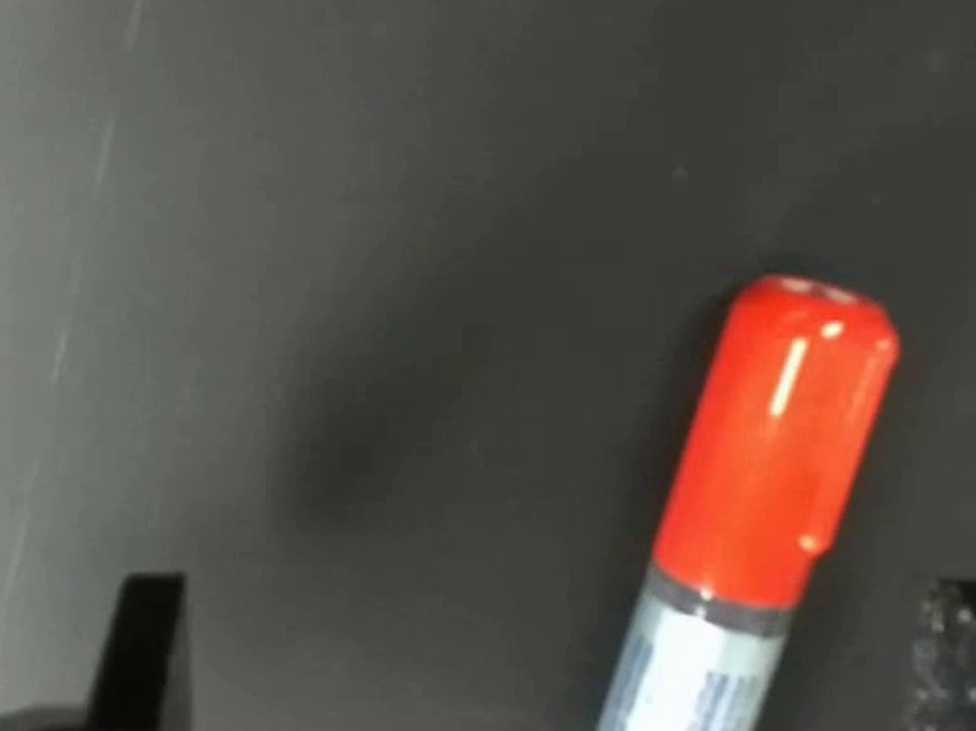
true length of the red cap - 1.5 inches
width of the red cap in scene - 0.7 inches
